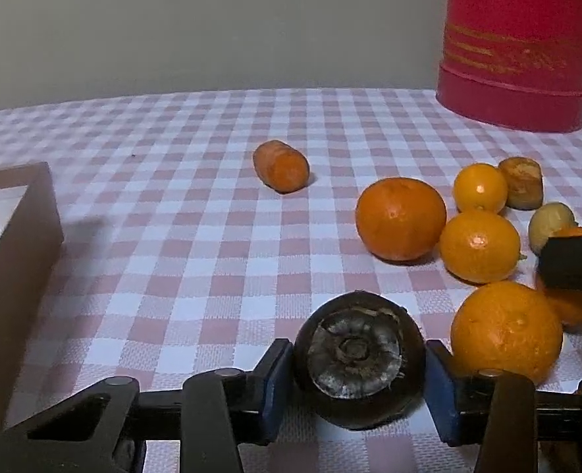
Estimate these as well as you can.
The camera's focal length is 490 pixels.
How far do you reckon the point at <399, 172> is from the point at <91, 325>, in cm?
roughly 21.0 centimeters
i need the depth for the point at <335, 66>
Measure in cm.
roughly 50.2 centimeters
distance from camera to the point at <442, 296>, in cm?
roughly 20.4 centimeters
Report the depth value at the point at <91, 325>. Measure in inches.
roughly 7.7 inches
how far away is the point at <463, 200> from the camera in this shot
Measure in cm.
roughly 25.1 centimeters
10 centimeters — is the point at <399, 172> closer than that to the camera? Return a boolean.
false
